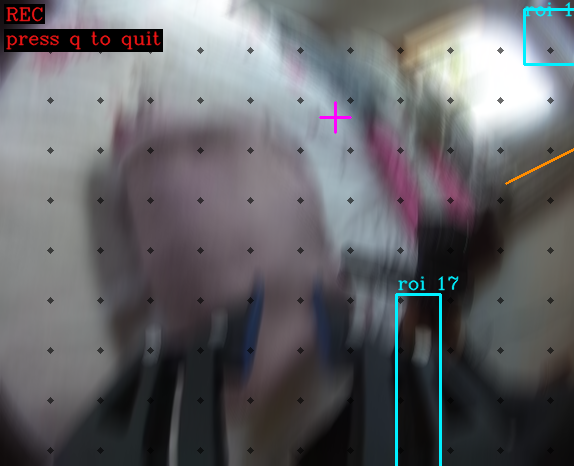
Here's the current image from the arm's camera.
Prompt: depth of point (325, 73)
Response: 82.9 centimetres, roughly.

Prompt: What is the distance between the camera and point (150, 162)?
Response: Roughly 10.9 centimetres.

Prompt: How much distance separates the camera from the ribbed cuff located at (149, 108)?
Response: I'd estimate 14.6 centimetres.

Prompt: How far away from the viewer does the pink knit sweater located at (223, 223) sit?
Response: I'd estimate 13.4 centimetres.

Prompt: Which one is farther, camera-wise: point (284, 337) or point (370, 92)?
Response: Point (370, 92) is the farther one.

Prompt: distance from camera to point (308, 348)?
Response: Approximately 16.7 centimetres.

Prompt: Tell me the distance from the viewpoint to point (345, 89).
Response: Roughly 83.4 centimetres.

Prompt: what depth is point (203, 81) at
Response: 22.3 centimetres from the camera.

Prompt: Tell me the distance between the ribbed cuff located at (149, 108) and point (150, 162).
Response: approx 9.2 centimetres

